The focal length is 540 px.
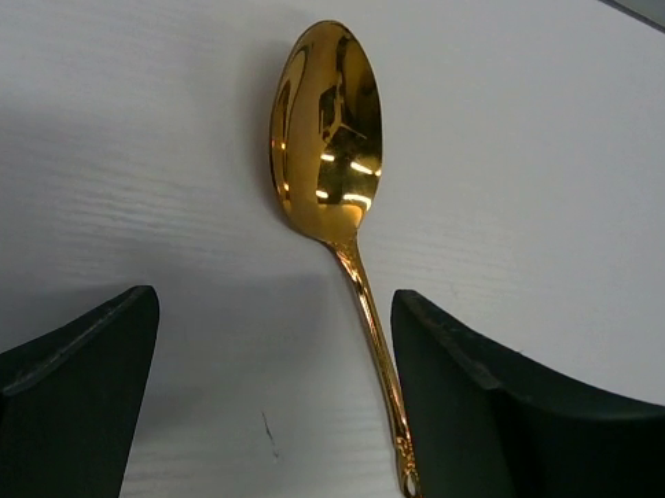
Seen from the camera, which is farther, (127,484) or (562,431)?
(127,484)

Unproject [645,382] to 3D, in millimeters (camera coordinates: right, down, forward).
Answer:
(154, 66, 275)

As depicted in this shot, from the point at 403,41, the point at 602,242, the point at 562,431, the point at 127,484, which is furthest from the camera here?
the point at 602,242

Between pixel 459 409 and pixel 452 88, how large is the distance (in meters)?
0.15

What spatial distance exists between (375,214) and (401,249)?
0.055 ft

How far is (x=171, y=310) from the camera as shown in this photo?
0.15m

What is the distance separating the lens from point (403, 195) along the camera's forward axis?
19.5cm

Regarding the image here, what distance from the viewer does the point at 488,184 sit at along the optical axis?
0.22 meters

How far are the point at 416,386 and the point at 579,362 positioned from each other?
160 millimetres

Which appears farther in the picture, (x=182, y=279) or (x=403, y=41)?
(x=403, y=41)

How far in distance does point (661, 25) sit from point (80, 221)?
0.30m

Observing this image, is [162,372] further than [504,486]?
Yes

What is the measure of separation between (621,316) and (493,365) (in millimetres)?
205

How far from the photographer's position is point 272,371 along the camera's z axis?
0.559 ft

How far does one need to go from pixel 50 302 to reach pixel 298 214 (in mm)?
73

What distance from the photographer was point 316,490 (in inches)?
7.09

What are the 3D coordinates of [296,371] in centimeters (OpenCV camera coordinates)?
(-1.2, 4.0, 17.5)

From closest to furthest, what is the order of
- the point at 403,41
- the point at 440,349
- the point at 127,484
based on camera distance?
the point at 440,349
the point at 127,484
the point at 403,41

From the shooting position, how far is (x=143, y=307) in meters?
0.13

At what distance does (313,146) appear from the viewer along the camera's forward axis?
146 millimetres

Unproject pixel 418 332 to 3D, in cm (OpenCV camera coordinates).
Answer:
(1.9, 1.8, 11.9)

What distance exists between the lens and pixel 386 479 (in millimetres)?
195

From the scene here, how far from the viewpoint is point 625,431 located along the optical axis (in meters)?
0.05
